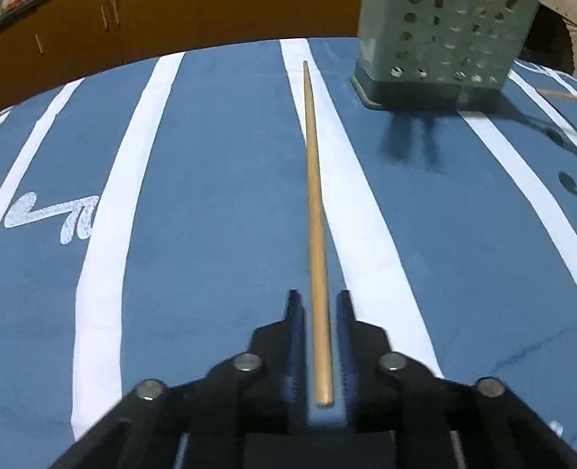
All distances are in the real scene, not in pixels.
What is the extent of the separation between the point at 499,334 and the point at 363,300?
0.217ft

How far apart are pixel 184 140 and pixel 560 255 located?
0.812 ft

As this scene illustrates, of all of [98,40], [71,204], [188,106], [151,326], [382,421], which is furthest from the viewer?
[98,40]

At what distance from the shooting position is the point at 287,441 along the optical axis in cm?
9.9

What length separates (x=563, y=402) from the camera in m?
0.089

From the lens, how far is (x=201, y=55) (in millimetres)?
283

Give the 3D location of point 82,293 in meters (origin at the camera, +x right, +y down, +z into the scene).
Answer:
(-0.104, 0.030, 0.134)

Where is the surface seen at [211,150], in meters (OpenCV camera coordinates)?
(-0.048, -0.052, 0.191)

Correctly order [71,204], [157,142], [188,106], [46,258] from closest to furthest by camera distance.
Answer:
[46,258]
[71,204]
[157,142]
[188,106]

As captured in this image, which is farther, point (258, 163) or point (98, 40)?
point (98, 40)

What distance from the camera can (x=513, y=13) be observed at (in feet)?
0.468

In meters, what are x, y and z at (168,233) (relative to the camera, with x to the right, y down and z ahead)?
(-0.061, 0.000, 0.155)

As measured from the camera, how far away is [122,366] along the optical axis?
4.50 inches

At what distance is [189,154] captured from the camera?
190 mm

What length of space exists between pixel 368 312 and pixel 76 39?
5.089ft

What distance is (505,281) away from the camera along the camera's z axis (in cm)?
13.0

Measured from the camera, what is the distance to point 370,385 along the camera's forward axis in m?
0.070

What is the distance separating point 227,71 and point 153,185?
144 mm

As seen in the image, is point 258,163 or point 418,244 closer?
point 418,244

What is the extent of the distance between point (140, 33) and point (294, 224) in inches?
53.95

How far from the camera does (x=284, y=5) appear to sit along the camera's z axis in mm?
1052

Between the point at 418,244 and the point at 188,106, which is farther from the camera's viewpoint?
the point at 188,106

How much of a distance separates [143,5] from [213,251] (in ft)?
4.390
